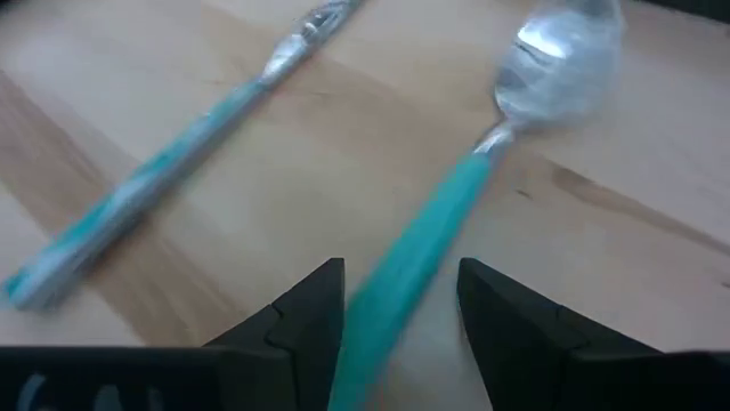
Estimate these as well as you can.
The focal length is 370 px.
Q1. need to line the fingers up with the spoon located at (x=556, y=70), which way, left or right?
A1. Right

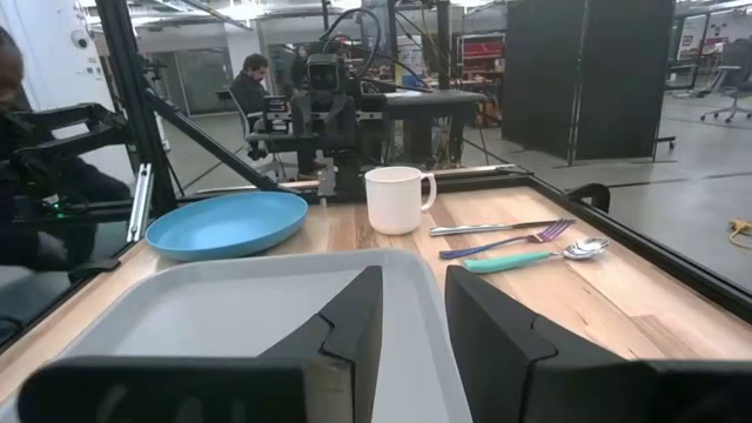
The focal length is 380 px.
Q2. need to line the fingers up with the tray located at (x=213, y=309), which way, left or right?
A2. Left

